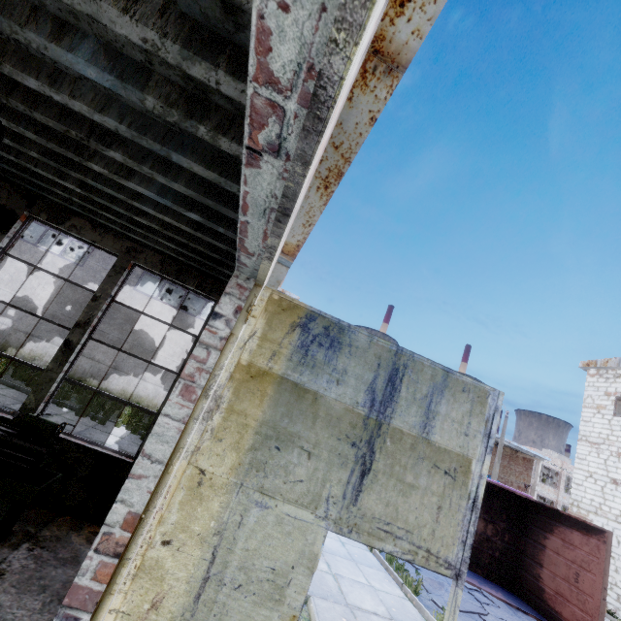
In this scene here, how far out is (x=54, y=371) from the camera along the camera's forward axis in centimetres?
526

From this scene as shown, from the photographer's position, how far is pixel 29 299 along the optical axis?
13.9m

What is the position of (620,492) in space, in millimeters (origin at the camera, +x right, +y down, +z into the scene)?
(14267, 8372, 14289)

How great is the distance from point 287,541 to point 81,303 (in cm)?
1592

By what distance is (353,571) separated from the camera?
7367mm

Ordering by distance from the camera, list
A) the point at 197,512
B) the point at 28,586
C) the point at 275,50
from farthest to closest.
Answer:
1. the point at 28,586
2. the point at 197,512
3. the point at 275,50

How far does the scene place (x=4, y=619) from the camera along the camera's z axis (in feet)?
10.0

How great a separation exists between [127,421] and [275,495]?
10383 mm

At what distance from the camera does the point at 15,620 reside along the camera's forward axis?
3.09 metres

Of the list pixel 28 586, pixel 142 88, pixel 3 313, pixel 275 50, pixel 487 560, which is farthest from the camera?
pixel 3 313

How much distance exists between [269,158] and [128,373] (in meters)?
15.7

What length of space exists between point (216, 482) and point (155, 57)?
3.20m

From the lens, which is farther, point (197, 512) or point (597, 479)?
point (597, 479)

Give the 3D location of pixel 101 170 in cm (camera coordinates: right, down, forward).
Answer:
(-243, -163, 361)

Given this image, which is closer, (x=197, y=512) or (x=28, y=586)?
(x=197, y=512)

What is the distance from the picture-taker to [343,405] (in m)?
2.94

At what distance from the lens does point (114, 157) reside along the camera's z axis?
10.6ft

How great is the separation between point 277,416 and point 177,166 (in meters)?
2.69

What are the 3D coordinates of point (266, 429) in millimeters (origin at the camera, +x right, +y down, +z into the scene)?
(-394, 1061, 2771)

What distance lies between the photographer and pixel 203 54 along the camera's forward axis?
1775mm

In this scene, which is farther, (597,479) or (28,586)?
(597,479)

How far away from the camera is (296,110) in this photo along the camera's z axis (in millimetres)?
1113

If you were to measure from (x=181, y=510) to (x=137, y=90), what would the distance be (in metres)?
3.21
